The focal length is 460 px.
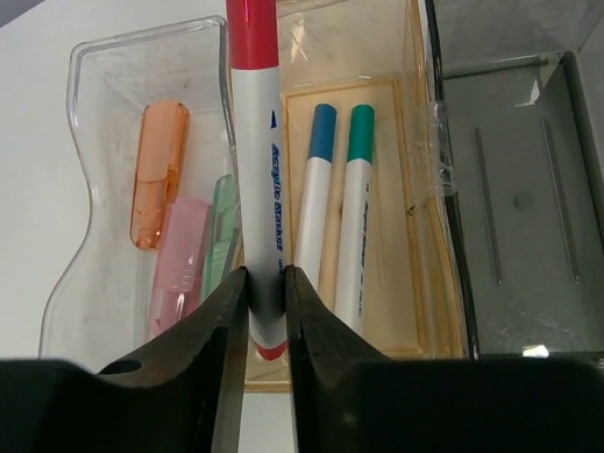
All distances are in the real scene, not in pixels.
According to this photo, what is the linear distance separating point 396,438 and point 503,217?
203mm

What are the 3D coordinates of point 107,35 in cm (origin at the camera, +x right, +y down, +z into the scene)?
(-12.9, -12.7, 29.6)

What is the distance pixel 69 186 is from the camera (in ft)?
0.896

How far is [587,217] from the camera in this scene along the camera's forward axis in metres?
0.206

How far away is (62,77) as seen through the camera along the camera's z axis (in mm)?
296

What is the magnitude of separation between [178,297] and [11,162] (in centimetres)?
16.1

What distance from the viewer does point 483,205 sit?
21.7 centimetres

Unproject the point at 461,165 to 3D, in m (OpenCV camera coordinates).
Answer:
(0.077, -0.029, 0.224)

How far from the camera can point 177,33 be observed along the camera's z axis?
20.7 centimetres

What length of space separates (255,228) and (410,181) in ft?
0.385

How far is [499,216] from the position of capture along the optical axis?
21.5 centimetres

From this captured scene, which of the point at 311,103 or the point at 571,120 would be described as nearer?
the point at 571,120

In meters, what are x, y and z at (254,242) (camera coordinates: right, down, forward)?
(-0.014, 0.005, 0.132)

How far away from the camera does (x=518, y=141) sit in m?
0.221

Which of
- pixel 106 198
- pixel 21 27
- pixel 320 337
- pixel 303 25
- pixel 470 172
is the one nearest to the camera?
pixel 320 337

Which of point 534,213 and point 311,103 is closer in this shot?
point 534,213

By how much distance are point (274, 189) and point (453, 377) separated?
9.9 centimetres

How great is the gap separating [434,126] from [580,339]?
0.108 meters

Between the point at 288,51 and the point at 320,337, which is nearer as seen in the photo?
the point at 320,337

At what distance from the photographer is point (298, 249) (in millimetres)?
223

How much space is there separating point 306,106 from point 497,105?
0.096 metres

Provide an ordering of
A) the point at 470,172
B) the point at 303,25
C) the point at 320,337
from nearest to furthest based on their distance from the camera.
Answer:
the point at 320,337 → the point at 303,25 → the point at 470,172

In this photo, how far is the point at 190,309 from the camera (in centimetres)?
22.5
